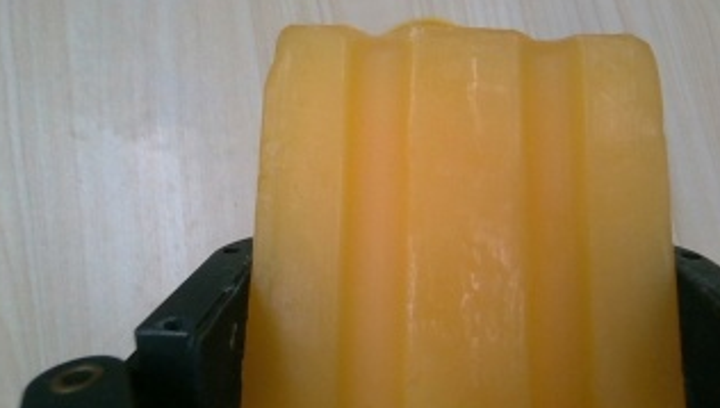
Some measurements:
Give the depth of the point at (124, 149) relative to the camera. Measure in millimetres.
Seen from the camera, the point at (124, 149) lies at a depth of 229mm.

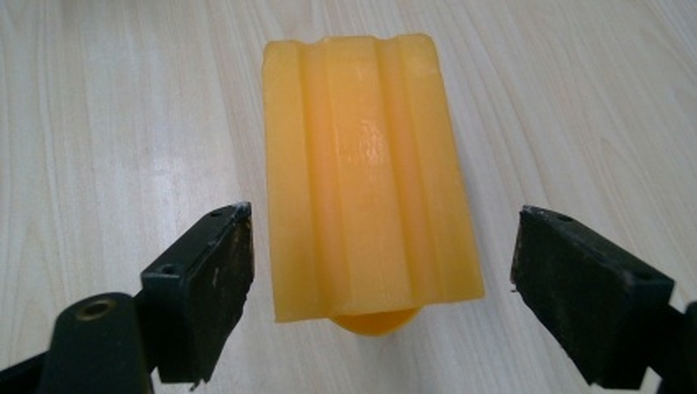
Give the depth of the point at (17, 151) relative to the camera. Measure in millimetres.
Seen from the camera, the point at (17, 151) lies at a depth of 215mm.

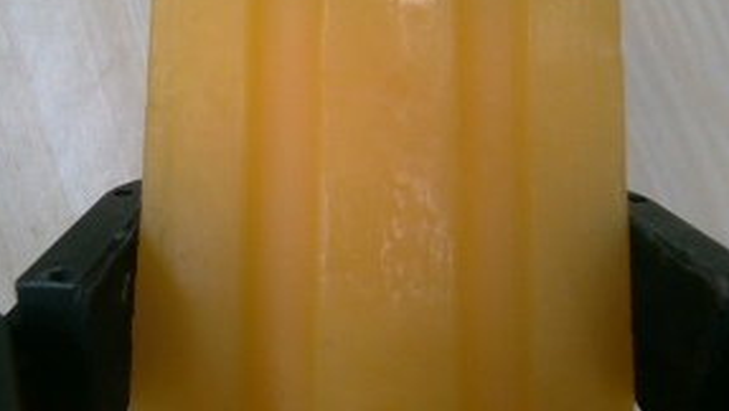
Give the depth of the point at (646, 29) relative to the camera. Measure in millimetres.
Seen from the camera, the point at (646, 29) lies at a depth of 174mm.

